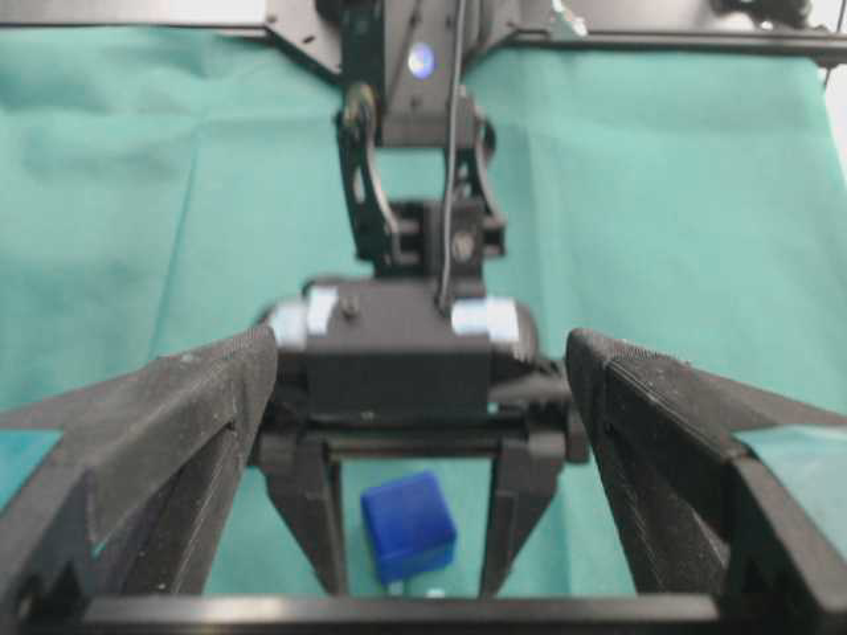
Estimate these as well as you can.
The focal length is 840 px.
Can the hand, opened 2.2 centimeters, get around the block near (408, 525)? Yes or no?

no

